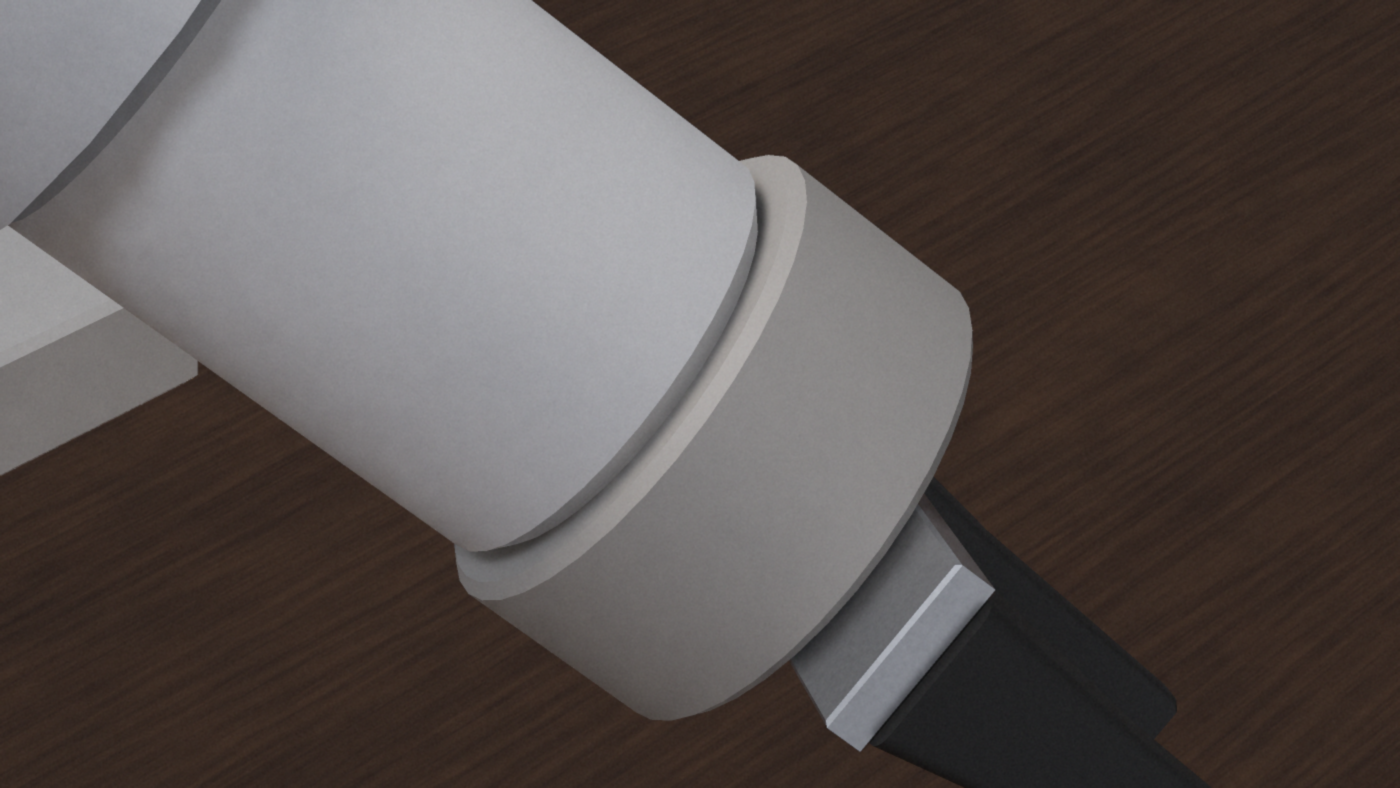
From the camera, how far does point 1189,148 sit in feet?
8.62

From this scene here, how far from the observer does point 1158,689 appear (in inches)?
21.64

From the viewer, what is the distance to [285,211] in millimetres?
448

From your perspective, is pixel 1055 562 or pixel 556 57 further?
pixel 1055 562

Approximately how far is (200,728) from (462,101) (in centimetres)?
160.7

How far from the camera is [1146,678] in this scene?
0.55 meters

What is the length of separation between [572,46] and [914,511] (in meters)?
0.07

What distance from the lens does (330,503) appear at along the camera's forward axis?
2213 mm

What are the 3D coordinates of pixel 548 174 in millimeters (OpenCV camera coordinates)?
(-17, -25, 457)

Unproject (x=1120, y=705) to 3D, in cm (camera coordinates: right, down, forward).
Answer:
(5.7, 4.2, 54.9)

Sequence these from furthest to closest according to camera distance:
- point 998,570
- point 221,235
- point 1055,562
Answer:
point 1055,562, point 998,570, point 221,235

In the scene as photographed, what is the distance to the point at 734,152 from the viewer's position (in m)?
2.59

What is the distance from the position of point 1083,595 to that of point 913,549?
5.667ft

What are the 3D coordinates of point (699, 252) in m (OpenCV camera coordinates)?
(0.000, -0.016, 0.466)

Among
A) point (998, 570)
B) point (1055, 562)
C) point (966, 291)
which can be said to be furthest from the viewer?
point (966, 291)

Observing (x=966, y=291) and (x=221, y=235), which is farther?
(x=966, y=291)

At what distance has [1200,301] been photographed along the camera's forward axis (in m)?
2.46

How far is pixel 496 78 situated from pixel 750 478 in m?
0.05

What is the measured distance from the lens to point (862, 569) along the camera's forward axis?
1.540 ft

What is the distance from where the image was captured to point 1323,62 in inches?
108.16

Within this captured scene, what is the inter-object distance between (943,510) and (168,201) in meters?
0.13

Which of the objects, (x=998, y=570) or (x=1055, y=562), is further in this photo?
(x=1055, y=562)

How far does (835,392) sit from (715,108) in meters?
2.18
